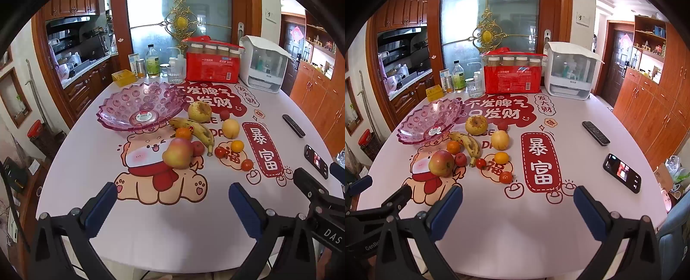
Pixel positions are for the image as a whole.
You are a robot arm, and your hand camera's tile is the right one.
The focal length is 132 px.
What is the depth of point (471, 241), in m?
0.20
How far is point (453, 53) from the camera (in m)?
0.59
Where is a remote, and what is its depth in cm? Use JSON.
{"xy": [595, 133], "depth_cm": 41.2}
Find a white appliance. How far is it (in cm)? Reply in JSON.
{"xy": [571, 71], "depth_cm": 53.7}
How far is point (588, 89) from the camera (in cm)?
57.8
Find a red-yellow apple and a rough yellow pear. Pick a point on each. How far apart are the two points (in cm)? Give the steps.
Red-yellow apple: at (441, 163), depth ≈ 26.3 cm
Rough yellow pear: at (476, 125), depth ≈ 37.6 cm
Difference in the image plane ≈ 11.5 cm
Depth difference = 37.6 − 26.3 = 11.3 cm
Total distance = √(difference in the image plane² + depth difference²) = √(11.5² + 11.3²) = 16.1 cm
